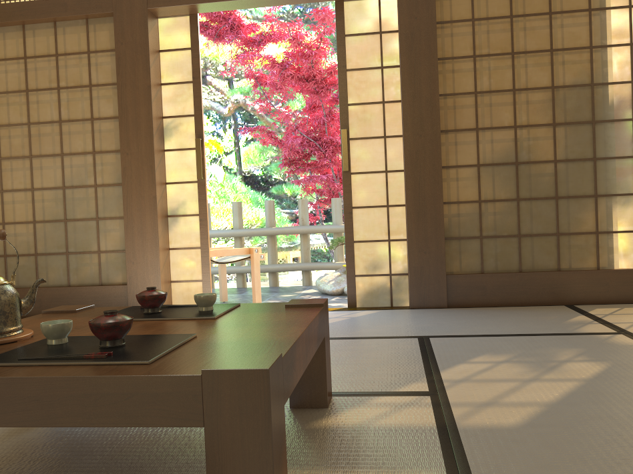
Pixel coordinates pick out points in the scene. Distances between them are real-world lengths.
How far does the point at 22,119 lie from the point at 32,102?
150 mm

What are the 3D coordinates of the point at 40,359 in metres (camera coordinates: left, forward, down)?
(0.59, 1.27, 0.26)

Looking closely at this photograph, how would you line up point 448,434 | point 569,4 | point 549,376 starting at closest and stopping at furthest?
point 448,434 < point 549,376 < point 569,4

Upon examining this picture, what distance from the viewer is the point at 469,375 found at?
2.29m

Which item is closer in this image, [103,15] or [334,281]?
[103,15]

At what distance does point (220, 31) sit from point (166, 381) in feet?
24.0

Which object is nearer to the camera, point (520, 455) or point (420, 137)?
point (520, 455)

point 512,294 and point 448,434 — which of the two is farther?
point 512,294

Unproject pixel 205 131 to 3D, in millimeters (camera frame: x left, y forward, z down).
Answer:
(1937, 10322, -1849)

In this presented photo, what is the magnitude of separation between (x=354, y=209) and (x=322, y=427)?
8.75 ft

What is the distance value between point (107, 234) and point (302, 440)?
3229 millimetres

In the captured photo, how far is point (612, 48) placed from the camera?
3964 mm

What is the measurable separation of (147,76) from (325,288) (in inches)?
107

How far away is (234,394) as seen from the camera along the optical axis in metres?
1.10

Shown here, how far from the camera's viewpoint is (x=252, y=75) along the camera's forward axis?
7.78m

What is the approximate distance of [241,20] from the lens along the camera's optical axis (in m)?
7.58

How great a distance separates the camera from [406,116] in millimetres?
4059

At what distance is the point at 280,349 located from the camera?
1.30 m

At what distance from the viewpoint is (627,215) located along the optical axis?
3.98 m

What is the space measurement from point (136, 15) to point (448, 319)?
3.05m

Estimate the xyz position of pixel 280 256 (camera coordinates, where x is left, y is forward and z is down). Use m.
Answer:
(0.63, 10.53, 0.34)

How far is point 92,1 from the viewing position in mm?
4329

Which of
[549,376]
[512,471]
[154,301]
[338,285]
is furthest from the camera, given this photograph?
[338,285]
